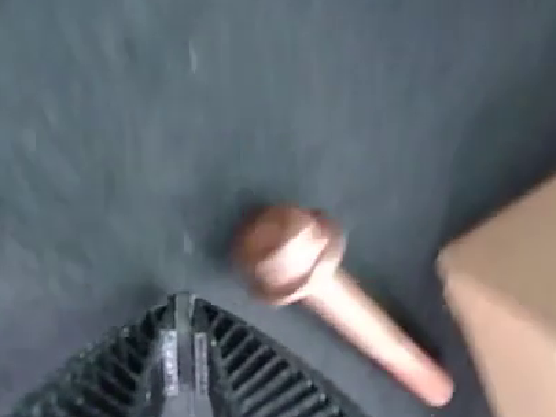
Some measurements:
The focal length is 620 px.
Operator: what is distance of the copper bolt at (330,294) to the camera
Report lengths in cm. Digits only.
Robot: 15
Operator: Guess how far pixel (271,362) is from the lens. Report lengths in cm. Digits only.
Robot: 11
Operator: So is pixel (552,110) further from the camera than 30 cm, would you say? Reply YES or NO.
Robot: NO
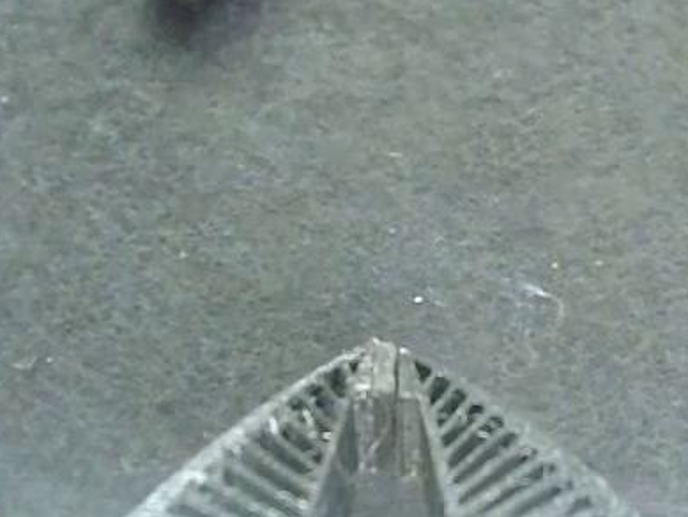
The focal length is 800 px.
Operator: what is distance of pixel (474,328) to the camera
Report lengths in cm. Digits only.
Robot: 14
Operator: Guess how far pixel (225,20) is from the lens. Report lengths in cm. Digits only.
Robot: 15
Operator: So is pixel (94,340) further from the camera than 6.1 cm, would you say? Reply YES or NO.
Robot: YES
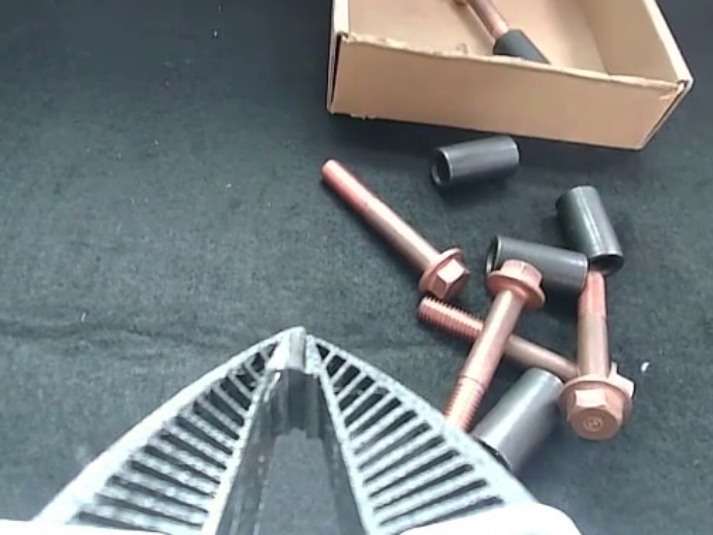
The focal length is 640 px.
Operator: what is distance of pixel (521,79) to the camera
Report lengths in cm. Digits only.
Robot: 33
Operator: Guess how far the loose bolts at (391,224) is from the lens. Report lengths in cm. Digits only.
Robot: 28
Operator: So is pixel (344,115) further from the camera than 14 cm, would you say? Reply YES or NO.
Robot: YES
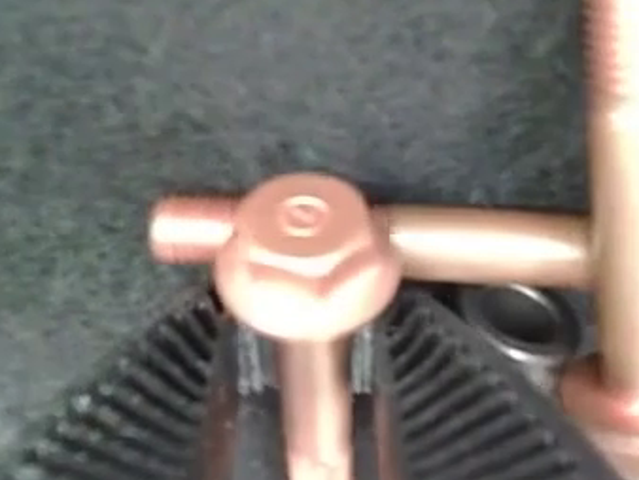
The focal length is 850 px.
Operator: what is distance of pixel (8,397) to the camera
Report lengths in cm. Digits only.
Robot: 14
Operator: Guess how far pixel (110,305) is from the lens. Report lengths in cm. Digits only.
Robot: 13
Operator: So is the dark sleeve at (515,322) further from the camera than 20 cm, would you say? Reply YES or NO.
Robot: NO
